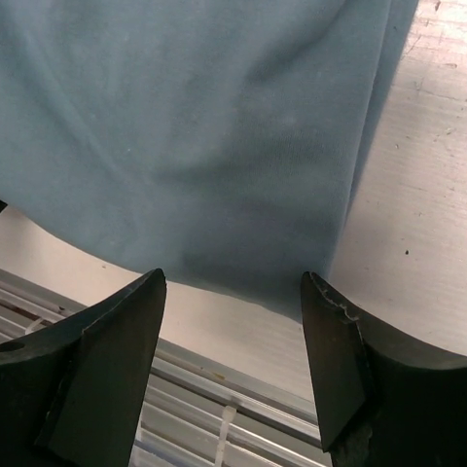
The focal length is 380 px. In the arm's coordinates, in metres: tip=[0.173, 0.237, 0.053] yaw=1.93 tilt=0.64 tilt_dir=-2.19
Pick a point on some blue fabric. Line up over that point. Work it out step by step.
Blue fabric: pixel (184, 136)
Going straight down, the gripper lands at: (260, 253)
Error right in the picture ≈ -0.033 m
Error up in the picture ≈ 0.051 m
Picture right, in the arm's axes = (cos(yaw), sin(yaw)) = (cos(1.93), sin(1.93)) = (-0.352, 0.936)
Picture up, in the arm's axes = (-sin(yaw), cos(yaw)) = (-0.936, -0.352)
Move = error right · picture right + error up · picture up = -0.033 · (-0.352, 0.936) + 0.051 · (-0.936, -0.352) = (-0.036, -0.049) m
Target = tip + move = (0.173, 0.237) + (-0.036, -0.049) = (0.137, 0.188) m
Length of the move = √((-0.036)² + (-0.049)²) = 0.061 m
Already lined up (within 0.02 m)? 0.061 ≥ 0.02, so no
